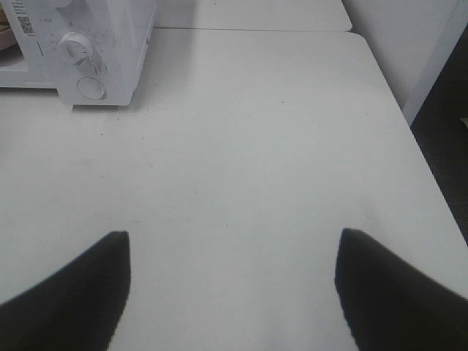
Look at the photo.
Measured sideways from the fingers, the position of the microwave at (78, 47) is 17 cm to the left.
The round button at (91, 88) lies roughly 43 cm from the fingertips.
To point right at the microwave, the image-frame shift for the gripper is up.
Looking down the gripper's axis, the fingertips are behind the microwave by 35 cm.
